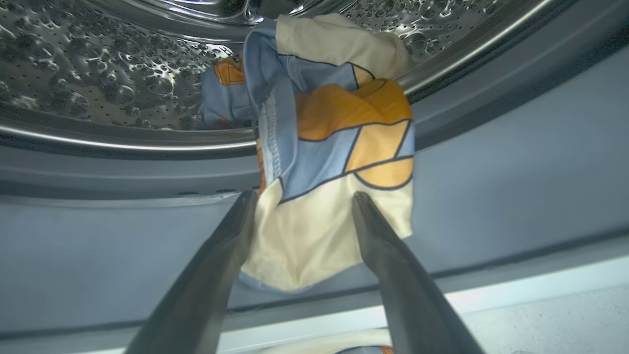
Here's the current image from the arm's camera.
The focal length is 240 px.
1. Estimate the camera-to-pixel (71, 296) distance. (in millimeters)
93 mm.
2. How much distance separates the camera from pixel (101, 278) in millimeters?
98 mm.
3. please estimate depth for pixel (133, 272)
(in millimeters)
103 mm.
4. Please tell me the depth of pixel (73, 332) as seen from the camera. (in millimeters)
90 mm.
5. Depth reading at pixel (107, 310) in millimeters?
95 mm.
